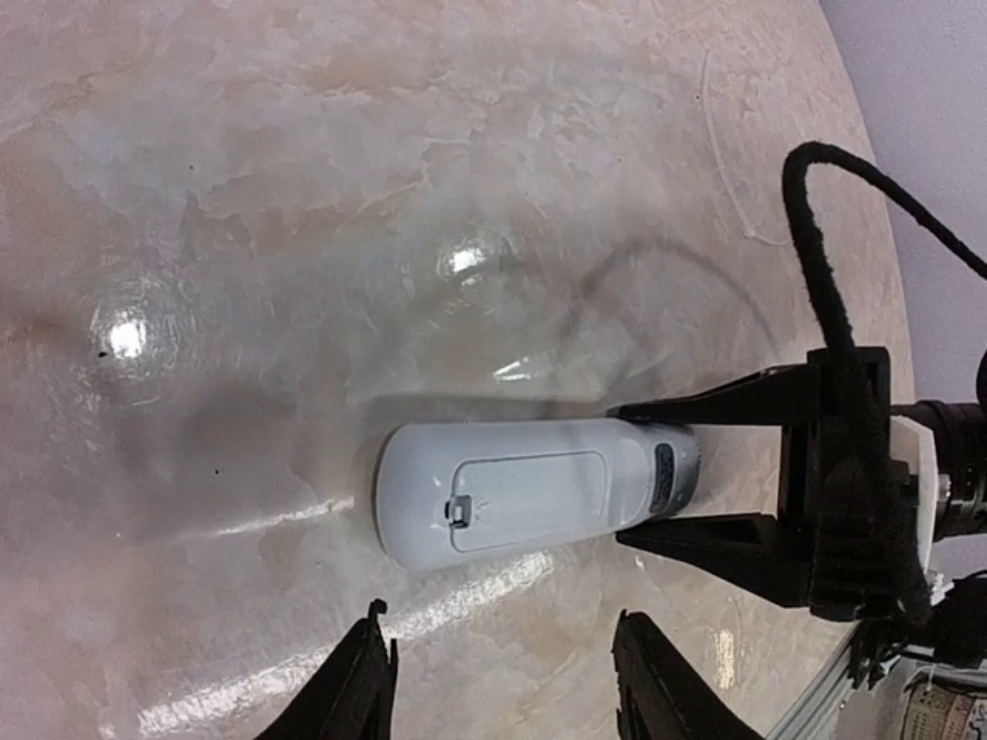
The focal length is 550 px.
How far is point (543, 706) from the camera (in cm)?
19.7
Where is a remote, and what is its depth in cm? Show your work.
Pixel: (525, 494)
Opposite edges: (534, 422), (538, 549)
Apparent size = √((538 − 534)² + (549 − 422)²) = 127 px
Actual size ≈ 4.3 cm
Depth = focal length × actual size / apparent size = 550 × 4.3 / 127 = 18.6 cm
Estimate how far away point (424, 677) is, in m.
0.170
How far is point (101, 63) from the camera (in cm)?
11.9
